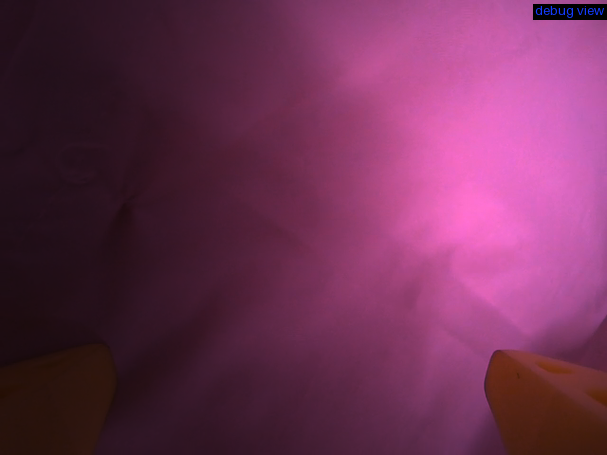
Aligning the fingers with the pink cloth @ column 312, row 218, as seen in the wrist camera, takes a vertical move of 2 centimetres up.
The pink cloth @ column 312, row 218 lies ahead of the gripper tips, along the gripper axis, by 5 centimetres.
